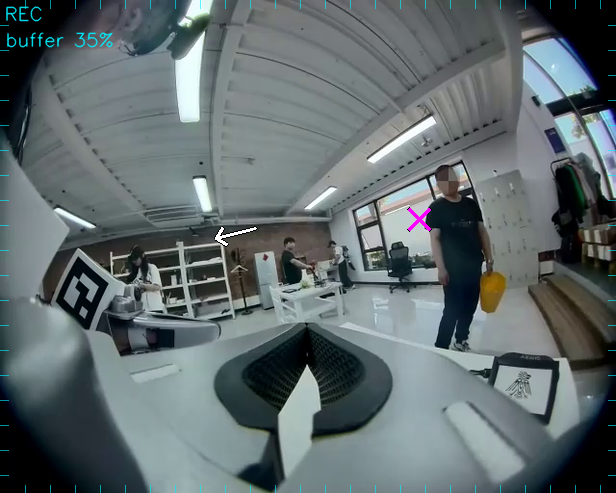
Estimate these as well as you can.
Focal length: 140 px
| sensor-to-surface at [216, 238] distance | 3.7 meters |
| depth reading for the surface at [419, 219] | 3.1 meters |
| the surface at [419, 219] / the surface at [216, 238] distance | 5.4 meters |
